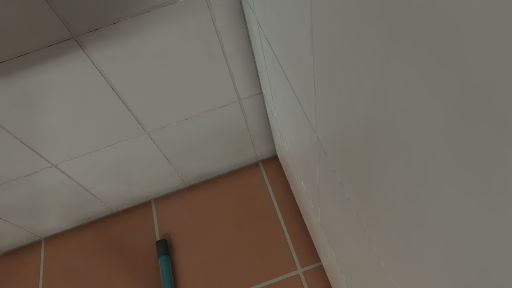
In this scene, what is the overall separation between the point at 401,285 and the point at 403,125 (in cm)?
14.1

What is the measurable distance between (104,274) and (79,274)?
6.6cm

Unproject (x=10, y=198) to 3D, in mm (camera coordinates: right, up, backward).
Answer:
(-528, -117, -746)

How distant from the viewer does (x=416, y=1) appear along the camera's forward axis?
0.371 ft

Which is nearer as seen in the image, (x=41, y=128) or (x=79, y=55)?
(x=79, y=55)

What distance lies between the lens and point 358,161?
0.236 meters

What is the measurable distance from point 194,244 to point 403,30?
30.76 inches

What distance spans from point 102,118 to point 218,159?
0.303 metres

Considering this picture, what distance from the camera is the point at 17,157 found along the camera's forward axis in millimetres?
658

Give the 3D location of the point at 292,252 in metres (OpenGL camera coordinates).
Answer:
(0.082, -0.244, -0.779)

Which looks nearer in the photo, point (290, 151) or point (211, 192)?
point (290, 151)

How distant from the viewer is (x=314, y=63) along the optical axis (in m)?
0.258

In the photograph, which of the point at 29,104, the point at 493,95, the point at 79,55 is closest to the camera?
the point at 493,95

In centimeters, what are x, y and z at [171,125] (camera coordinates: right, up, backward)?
(-17.4, 3.8, -71.5)

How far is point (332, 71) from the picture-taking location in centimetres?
22.3

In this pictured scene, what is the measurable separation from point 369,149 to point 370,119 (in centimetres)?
2.5

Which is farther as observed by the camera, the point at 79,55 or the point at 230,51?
the point at 230,51

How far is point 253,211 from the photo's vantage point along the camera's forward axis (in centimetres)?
84.7

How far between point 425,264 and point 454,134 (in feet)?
0.316

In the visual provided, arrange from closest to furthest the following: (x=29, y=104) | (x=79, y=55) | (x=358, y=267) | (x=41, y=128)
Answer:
(x=358, y=267) → (x=79, y=55) → (x=29, y=104) → (x=41, y=128)

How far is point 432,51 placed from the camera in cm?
11.4

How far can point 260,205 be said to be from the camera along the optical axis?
2.798 feet

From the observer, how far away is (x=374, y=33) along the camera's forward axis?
0.490 ft
